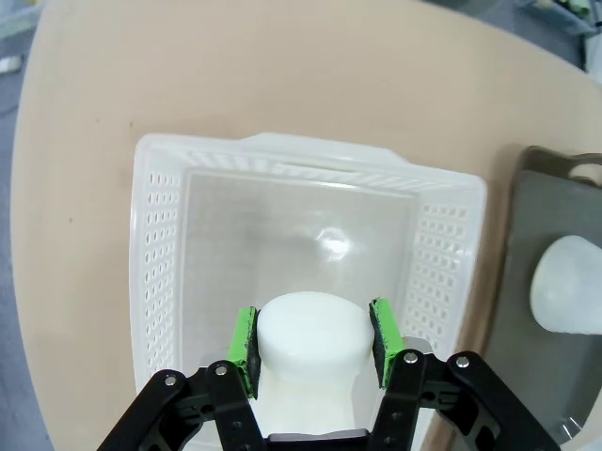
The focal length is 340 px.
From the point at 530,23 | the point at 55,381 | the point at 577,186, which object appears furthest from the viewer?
the point at 530,23

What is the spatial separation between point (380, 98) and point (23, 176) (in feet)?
1.042

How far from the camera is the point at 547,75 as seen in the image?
0.267 meters

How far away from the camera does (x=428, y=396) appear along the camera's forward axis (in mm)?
98

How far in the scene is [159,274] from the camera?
215 millimetres

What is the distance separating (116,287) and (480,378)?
10.43 inches

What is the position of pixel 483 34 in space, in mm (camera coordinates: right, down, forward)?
(175, -187, 255)

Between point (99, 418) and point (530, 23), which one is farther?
point (530, 23)

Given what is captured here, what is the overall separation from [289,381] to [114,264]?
0.194 m

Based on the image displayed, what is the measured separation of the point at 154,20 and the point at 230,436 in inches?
11.43

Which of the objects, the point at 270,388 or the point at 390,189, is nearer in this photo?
the point at 270,388

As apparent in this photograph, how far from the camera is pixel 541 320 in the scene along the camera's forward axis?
28.0 centimetres

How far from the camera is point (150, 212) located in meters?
0.189

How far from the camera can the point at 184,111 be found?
240 millimetres

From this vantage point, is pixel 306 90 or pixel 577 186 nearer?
pixel 306 90

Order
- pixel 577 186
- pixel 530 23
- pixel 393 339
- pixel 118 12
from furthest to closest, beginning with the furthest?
pixel 530 23 → pixel 577 186 → pixel 118 12 → pixel 393 339

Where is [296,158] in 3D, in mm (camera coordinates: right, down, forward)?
(-2, -39, 184)

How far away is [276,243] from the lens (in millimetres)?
260

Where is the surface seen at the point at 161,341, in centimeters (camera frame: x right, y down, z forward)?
(-10.1, 8.1, 22.5)

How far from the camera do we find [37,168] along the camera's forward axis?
0.756ft

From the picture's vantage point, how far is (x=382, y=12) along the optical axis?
0.244 m

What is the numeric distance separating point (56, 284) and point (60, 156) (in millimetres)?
112

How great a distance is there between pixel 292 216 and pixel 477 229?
0.440 ft
